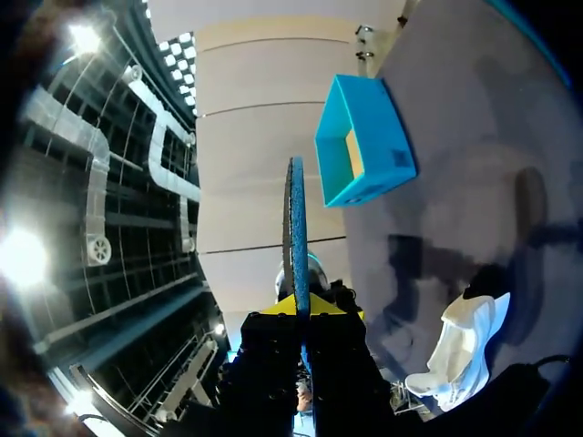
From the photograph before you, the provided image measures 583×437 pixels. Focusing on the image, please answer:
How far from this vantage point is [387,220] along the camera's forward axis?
0.540m

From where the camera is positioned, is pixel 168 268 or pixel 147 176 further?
pixel 168 268

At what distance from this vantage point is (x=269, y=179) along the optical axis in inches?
71.99

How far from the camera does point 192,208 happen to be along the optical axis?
5.573 m

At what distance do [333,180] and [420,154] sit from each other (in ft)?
1.325

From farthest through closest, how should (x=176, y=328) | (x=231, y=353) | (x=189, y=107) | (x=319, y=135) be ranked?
(x=189, y=107)
(x=176, y=328)
(x=231, y=353)
(x=319, y=135)

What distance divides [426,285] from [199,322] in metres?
6.929

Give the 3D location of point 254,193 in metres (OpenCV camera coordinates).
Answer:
(-0.484, -0.296, 1.802)

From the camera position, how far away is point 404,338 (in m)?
0.445

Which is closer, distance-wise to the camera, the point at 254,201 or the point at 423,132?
the point at 423,132

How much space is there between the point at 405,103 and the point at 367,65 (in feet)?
6.316

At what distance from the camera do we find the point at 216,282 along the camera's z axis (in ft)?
5.520

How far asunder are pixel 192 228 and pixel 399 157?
21.485 feet

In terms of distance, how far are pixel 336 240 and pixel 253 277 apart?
84.1 centimetres

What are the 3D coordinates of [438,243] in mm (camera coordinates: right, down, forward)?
(281, 41, 330)

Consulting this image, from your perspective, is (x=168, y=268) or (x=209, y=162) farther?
(x=168, y=268)

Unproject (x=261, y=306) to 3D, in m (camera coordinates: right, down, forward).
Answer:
(-0.451, 0.872, 1.863)

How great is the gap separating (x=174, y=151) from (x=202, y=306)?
521.1cm

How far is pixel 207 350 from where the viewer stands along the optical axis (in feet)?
15.874

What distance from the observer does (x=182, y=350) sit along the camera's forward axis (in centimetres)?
375.5

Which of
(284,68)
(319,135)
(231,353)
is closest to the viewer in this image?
(319,135)

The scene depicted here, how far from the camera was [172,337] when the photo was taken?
3576 millimetres

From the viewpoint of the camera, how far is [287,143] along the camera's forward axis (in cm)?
176.0
